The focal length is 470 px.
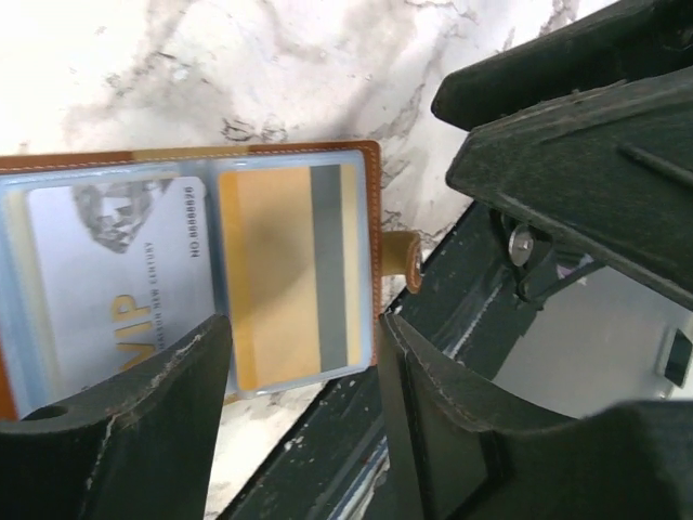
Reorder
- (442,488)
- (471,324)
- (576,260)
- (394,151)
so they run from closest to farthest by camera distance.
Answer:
(442,488), (394,151), (471,324), (576,260)

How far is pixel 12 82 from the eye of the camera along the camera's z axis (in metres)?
0.130

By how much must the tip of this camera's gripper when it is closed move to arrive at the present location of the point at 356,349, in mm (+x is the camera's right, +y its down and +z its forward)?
(17, 18, 55)

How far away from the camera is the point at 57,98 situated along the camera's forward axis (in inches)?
5.43

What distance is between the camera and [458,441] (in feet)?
0.217

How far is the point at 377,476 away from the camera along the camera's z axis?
26.8 cm

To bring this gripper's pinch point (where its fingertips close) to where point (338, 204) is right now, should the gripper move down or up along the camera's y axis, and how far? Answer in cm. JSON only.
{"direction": "up", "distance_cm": 4.3}

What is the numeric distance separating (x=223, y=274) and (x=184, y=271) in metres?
0.015

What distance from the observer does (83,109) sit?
0.468ft

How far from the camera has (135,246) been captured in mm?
150

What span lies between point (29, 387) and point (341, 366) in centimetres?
11.4

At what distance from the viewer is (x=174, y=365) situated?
97 mm

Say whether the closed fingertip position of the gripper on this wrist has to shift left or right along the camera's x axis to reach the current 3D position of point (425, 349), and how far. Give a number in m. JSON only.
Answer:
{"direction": "right", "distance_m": 0.031}

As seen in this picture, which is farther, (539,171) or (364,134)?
(364,134)

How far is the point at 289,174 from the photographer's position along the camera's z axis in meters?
0.174

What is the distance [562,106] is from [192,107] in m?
0.121

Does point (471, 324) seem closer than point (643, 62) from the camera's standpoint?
No

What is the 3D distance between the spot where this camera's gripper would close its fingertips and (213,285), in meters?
0.045

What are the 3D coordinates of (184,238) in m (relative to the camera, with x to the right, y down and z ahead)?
(-0.056, -0.007, 0.161)

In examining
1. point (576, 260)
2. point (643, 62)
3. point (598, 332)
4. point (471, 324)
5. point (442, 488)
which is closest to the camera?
point (442, 488)

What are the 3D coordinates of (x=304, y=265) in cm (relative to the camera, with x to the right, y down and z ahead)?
(-1.6, 0.2, 18.4)

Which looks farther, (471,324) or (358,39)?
(471,324)

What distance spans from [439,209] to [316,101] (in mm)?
104

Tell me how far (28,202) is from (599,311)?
48.3 cm

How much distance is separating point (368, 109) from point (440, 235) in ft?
0.297

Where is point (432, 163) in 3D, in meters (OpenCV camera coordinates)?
(0.047, -0.054, 0.262)

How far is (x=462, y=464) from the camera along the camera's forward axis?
0.210 ft
